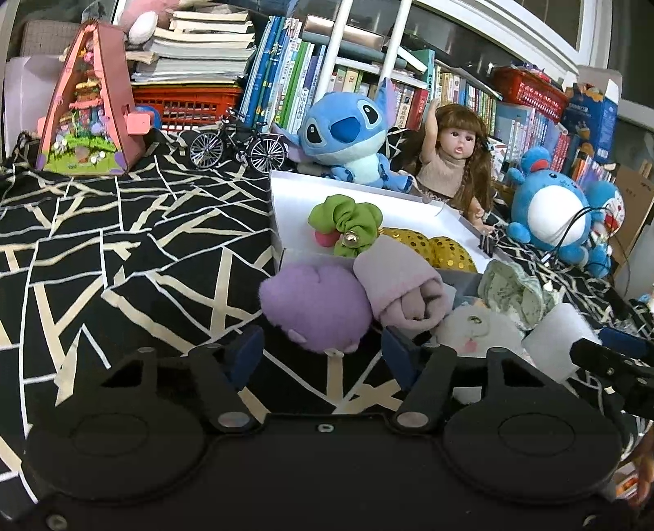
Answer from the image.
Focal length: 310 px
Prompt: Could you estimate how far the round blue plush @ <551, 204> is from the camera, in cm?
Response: Around 50.3 centimetres.

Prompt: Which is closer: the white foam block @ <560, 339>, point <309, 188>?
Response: The white foam block @ <560, 339>.

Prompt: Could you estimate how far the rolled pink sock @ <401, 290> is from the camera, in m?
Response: Around 0.188 metres.

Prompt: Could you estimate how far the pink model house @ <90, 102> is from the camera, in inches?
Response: Around 12.2 inches.

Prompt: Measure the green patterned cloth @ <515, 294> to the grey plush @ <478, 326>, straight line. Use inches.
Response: Around 3.4 inches.

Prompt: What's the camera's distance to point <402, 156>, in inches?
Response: Around 23.1 inches.

